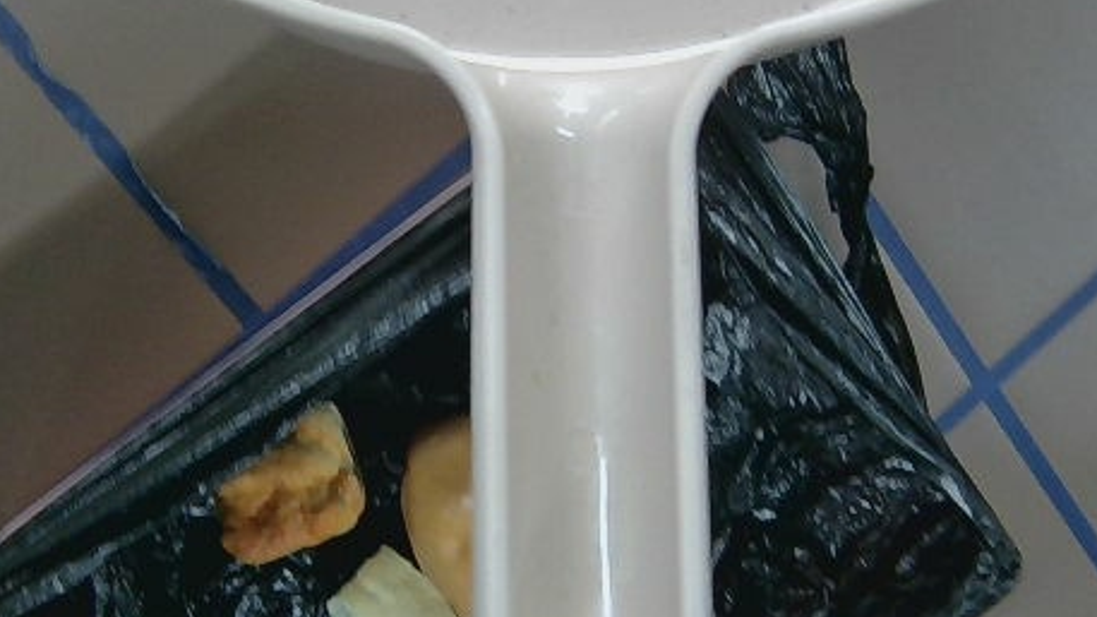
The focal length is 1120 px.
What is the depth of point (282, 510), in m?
0.383
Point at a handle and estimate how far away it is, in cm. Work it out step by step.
Position in the image: (584, 303)
Opposite edges: (476, 476), (704, 475)
Size in pixels = √((704 - 476)² + (476 - 475)²) = 228 px
True size ≈ 3.0 cm
Depth = focal length × true size / size in pixels = 1120 × 3.0 / 228 = 14.7 cm
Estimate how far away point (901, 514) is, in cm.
40.4
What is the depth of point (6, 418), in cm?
43.1
